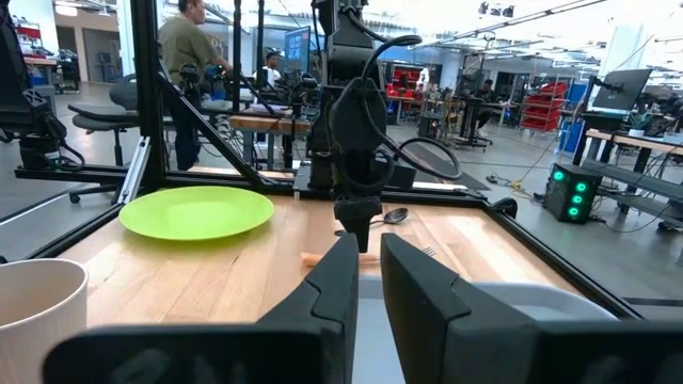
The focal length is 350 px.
Query: how much do we shift the wrist sideways to center the fingers on the tan cup at pixel column 44, row 284
Measure in meters. Reply in plain English.
Result: The off-center distance of the tan cup at pixel column 44, row 284 from the gripper centerline is 0.224 m left.
Query: In the camera's picture, would you move the gripper up or down to point at the tan cup at pixel column 44, row 284? Reply in plain English.
Result: To line up on the tan cup at pixel column 44, row 284, the camera view shows the gripper should go down.
Query: How much reach is still needed along the approach axis to get level with the tan cup at pixel column 44, row 284? Measure in meters. Reply in plain English.
Result: The axial distance from the jaws to the tan cup at pixel column 44, row 284 is 0.112 m.
